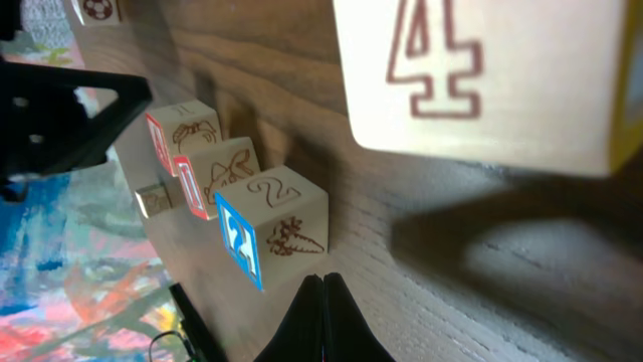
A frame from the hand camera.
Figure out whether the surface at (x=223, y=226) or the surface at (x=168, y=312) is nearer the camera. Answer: The surface at (x=223, y=226)
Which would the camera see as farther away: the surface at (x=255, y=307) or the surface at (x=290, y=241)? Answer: The surface at (x=255, y=307)
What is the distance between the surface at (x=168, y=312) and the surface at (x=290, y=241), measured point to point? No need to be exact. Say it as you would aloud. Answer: One hundred forty-four centimetres
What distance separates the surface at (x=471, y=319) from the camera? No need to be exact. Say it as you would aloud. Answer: Eight centimetres
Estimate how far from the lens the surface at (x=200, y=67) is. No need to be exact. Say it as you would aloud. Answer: Seventeen centimetres
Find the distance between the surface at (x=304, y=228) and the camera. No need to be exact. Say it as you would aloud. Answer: Eleven centimetres
